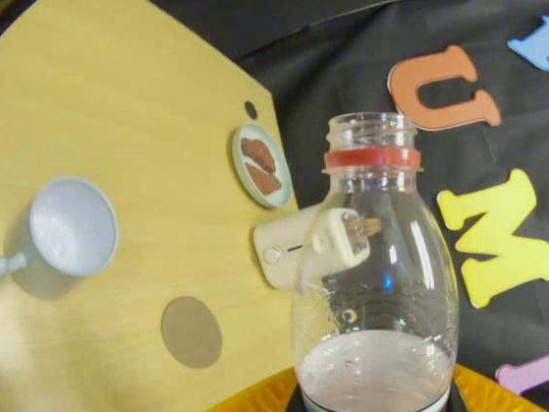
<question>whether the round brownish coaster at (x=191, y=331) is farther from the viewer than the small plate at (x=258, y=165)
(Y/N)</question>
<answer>N</answer>
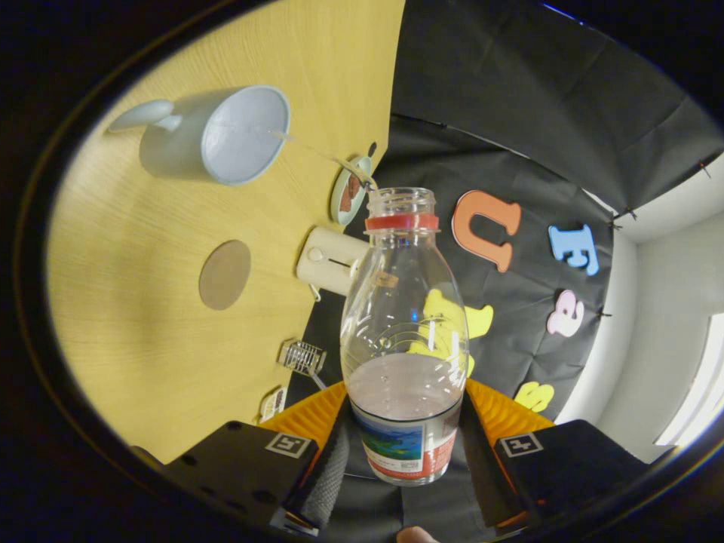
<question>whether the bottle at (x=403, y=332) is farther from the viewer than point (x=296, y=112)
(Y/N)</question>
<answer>N</answer>
